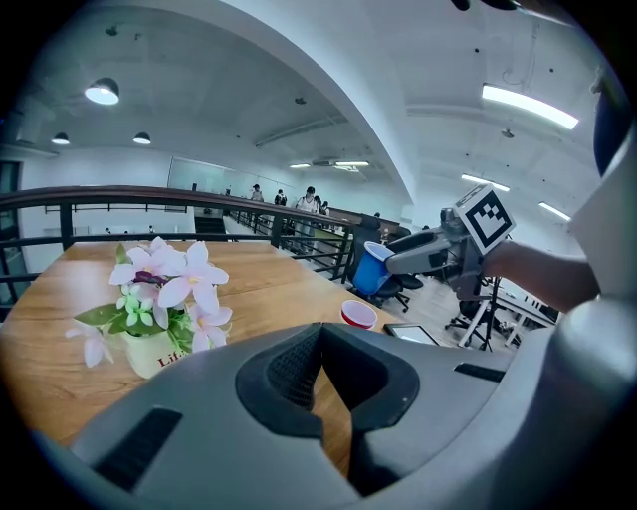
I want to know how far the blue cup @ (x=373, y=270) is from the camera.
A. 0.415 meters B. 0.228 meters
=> B. 0.228 meters
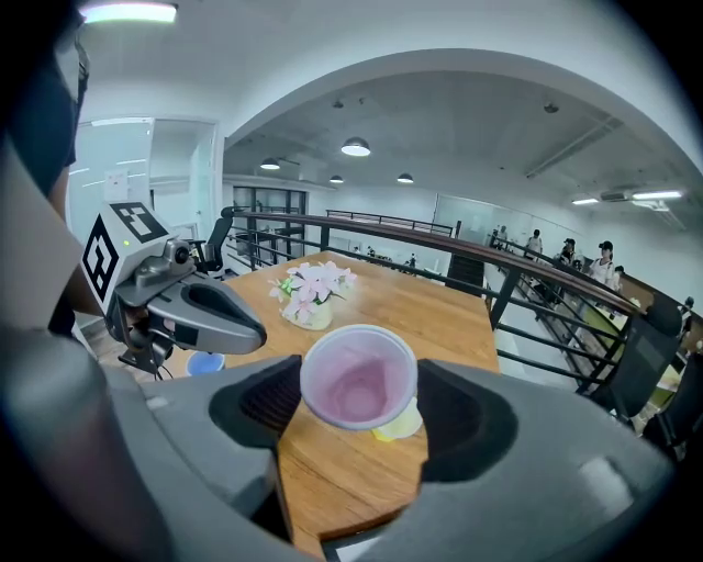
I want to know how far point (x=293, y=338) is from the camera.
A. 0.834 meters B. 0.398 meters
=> B. 0.398 meters
